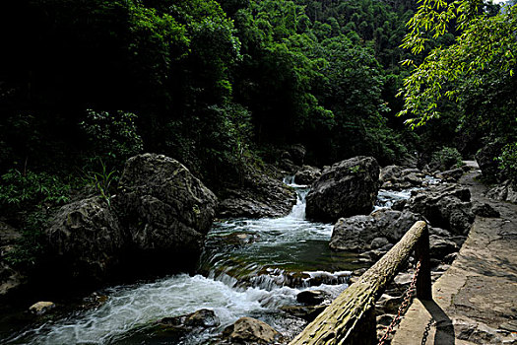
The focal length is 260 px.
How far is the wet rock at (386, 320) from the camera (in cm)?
347.1
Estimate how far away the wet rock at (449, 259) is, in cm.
496.1
